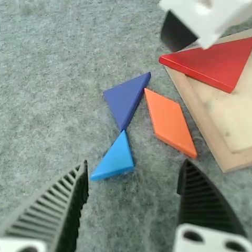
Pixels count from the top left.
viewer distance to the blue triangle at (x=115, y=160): 179 millimetres
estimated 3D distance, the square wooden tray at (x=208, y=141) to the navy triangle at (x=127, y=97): 77 millimetres
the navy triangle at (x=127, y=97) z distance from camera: 211 millimetres
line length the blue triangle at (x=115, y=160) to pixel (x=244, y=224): 95 millimetres
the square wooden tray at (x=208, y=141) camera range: 187 millimetres
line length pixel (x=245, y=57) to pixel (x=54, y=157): 188 millimetres
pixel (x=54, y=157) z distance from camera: 198 millimetres
